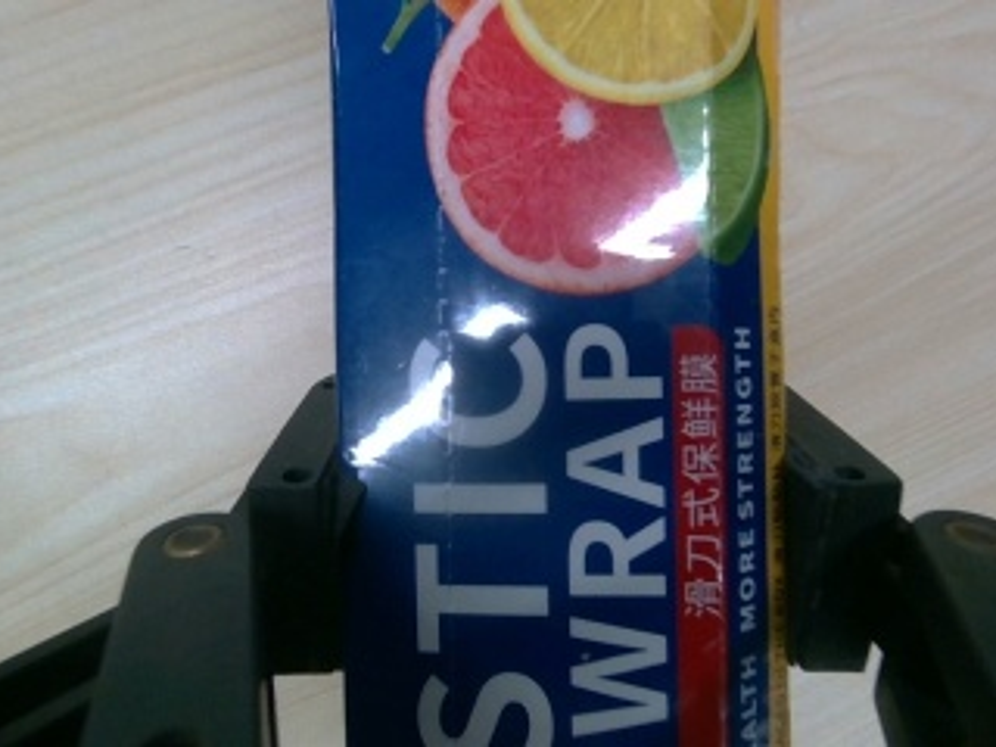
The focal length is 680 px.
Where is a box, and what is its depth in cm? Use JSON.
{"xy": [558, 337], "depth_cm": 6.3}
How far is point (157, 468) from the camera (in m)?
0.168
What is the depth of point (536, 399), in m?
0.063
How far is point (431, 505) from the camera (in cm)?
6.4
